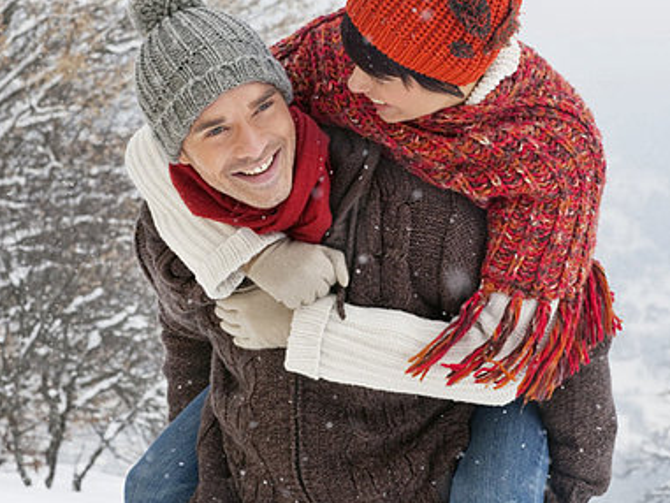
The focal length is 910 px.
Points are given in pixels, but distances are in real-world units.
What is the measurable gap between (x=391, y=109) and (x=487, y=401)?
59 centimetres

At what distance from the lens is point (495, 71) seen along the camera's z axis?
65.3 inches

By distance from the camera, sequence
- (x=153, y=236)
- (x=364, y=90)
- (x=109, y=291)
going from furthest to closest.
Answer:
(x=109, y=291) > (x=153, y=236) > (x=364, y=90)

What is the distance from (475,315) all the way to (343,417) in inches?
15.0

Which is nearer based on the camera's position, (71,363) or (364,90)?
(364,90)

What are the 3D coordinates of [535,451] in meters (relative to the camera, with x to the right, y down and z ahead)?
(0.41, 0.41, 1.86)

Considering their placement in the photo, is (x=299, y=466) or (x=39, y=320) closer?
(x=299, y=466)

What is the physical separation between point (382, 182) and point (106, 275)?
10.8 m

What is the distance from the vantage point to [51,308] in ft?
39.1

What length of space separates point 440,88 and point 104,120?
11.4m

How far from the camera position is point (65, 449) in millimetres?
18292

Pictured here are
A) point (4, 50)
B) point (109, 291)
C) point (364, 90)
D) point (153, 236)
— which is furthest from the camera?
point (109, 291)

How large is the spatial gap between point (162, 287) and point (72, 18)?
30.7ft

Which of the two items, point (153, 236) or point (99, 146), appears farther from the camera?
point (99, 146)

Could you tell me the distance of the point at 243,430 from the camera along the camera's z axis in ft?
6.38

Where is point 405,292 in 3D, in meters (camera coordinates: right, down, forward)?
(0.14, 0.08, 1.78)

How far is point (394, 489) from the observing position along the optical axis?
1.90 meters

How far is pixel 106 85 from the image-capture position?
11.2 metres

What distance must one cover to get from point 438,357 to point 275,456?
1.50 ft

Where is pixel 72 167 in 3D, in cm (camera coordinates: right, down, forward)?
(-349, -112, 1244)

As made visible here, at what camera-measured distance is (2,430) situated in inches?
558

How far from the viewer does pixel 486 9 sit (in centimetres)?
156

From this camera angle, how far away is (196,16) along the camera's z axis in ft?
5.70
